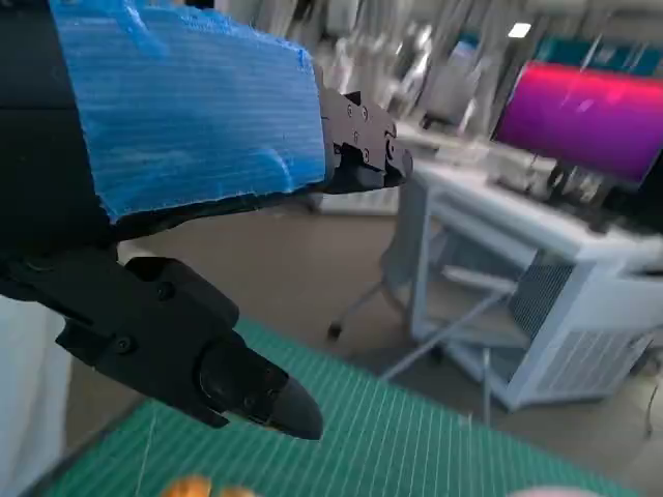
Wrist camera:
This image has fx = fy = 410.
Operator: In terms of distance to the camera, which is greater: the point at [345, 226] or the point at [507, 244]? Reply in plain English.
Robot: Between the point at [345, 226] and the point at [507, 244], the object deeper in the scene is the point at [345, 226].
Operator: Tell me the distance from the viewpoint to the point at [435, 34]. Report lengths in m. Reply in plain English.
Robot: Along the camera's viewing axis, the point at [435, 34] is 3.07m out.
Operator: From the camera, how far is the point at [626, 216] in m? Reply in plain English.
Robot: The depth of the point at [626, 216] is 1.34m.
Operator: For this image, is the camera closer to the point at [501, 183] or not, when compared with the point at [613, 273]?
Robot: No
